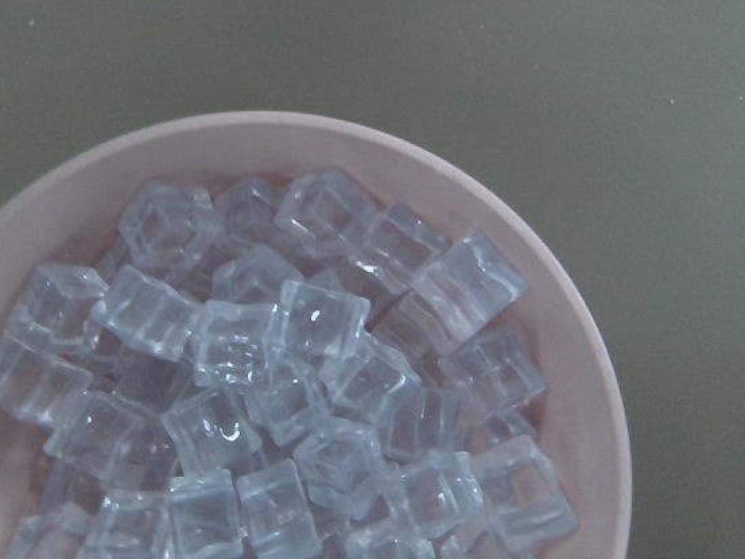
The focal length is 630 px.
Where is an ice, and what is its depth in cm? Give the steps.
Location: (288, 531)
Edge pixels: (247, 524), (308, 505)
Span in the image = √((308 - 247)² + (524 - 505)²) = 64 px
Physical span ≈ 2.0 cm
Depth = focal length · physical span / span in the image = 630 · 2.0 / 64 = 19.7 cm
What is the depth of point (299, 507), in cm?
20.2
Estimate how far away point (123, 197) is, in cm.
20.4
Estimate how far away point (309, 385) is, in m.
0.21
